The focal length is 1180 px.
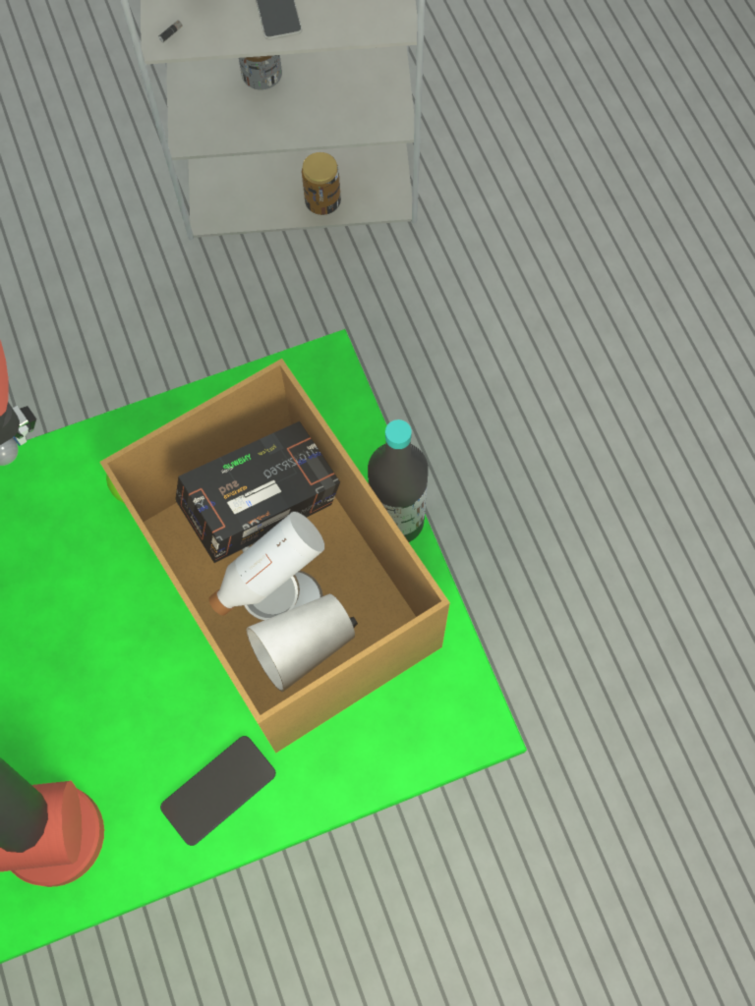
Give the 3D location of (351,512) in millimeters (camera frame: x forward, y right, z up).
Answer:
(1608, -35, -13)

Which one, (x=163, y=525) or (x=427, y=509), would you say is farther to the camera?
(x=427, y=509)

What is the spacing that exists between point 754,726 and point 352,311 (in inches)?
48.65

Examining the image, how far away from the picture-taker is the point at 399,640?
139.1cm

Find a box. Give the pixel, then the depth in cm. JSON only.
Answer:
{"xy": [256, 490], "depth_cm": 146.1}

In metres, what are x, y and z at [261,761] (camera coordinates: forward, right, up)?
(1.526, -0.149, -0.334)

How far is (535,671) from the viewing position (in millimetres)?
2387

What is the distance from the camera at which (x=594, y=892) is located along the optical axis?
2.238 m

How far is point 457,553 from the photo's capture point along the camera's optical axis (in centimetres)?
247.6

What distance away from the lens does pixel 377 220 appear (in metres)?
2.754

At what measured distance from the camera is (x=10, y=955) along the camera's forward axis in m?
1.455

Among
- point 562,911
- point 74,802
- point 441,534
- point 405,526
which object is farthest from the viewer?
point 441,534

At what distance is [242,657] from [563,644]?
100.1 centimetres

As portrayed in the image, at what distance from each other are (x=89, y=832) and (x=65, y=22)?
7.401 feet

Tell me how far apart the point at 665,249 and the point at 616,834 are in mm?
1322

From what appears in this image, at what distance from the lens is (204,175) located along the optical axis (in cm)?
280.3

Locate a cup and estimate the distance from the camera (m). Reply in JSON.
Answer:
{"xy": [300, 640], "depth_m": 1.416}

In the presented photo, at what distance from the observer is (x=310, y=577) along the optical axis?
1.582 meters
